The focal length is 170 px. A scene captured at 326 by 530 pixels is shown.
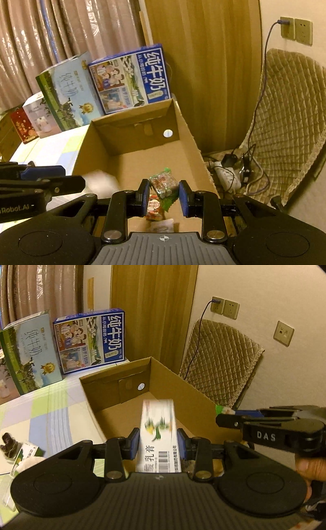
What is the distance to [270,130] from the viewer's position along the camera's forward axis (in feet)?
2.14

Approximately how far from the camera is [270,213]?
0.07 metres

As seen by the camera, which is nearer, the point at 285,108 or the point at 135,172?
the point at 135,172

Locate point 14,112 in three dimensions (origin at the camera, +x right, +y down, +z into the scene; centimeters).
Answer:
(-66.1, -9.9, 57.1)

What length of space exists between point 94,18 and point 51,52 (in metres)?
0.48

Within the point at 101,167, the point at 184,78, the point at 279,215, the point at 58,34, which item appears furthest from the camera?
the point at 58,34

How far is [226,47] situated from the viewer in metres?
0.66

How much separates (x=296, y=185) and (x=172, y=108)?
51.7 centimetres

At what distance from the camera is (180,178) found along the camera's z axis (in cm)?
37.8

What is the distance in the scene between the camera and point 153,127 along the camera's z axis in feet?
1.46

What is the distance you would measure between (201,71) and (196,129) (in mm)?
297

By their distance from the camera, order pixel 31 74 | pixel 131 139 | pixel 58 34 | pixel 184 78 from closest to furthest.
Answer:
pixel 131 139
pixel 184 78
pixel 58 34
pixel 31 74

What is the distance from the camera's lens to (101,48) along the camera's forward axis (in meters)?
1.27

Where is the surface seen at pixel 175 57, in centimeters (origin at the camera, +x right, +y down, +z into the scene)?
(5.1, -30.2, 66.7)

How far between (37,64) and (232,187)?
70.63 inches

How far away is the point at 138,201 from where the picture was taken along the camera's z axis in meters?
0.09

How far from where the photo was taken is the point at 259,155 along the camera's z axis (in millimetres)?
729

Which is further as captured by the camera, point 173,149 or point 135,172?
point 173,149

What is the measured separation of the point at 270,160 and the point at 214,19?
0.63m

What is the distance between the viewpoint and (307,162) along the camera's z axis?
16.48 inches

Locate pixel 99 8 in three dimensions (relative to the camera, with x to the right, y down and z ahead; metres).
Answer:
(-0.512, -1.015, 1.096)

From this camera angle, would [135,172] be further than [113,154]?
No

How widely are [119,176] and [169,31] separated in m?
0.55
